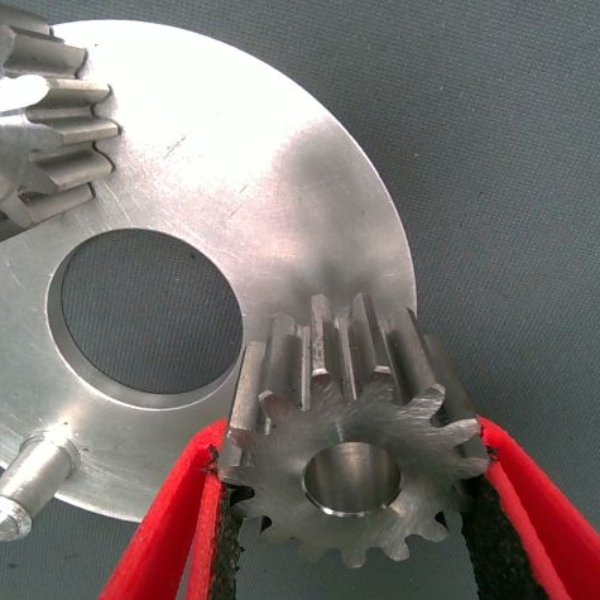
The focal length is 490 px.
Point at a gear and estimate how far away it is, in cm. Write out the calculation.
Pixel: (354, 457)
Opposite edges: (234, 404), (486, 461)
Size in the image = √((486 - 234)² + (461 - 404)²) = 258 px
Actual size ≈ 4.0 cm
Depth = focal length · actual size / size in the image = 490 · 4.0 / 258 = 7.6 cm
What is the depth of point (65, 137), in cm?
8.1
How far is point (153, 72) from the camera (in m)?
0.099
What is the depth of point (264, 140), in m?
0.104
